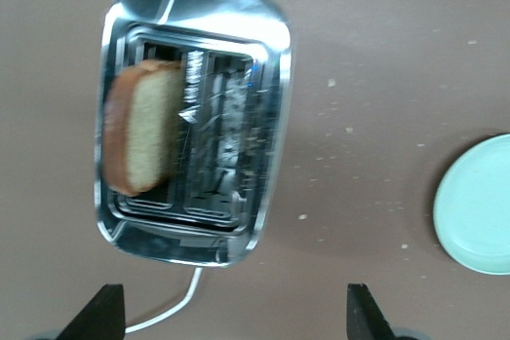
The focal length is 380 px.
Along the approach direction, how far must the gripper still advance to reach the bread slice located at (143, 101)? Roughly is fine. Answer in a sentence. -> The remaining forward travel before the fingers are even with the bread slice located at (143, 101) is 13 cm.
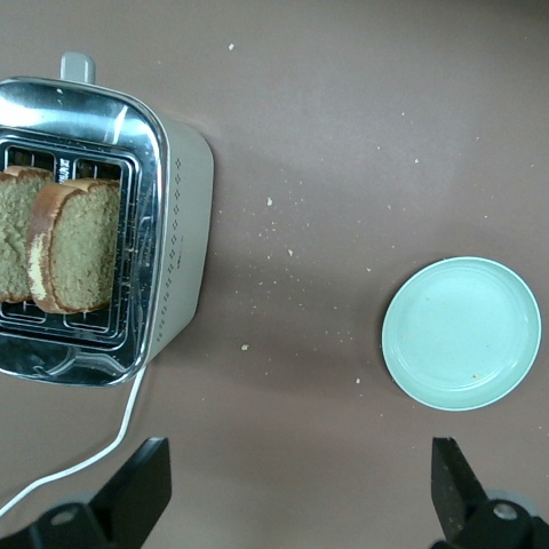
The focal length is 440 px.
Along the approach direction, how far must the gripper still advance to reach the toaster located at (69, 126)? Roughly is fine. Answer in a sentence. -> The remaining forward travel before the fingers are even with the toaster located at (69, 126) is 19 cm.
